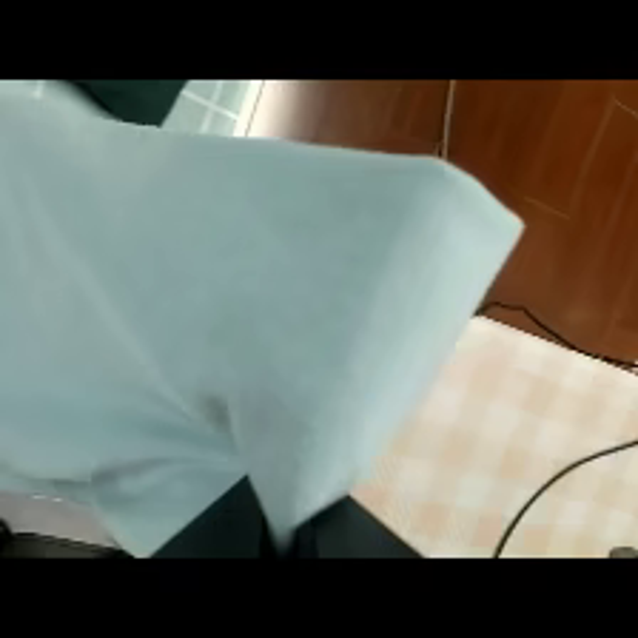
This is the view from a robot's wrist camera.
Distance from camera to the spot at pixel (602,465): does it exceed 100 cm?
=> no
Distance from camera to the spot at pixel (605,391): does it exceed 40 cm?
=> yes
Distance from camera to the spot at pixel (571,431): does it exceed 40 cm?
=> yes
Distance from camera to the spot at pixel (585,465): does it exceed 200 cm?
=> no
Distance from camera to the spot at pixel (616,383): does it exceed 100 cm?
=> no
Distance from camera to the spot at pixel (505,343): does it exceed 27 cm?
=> yes
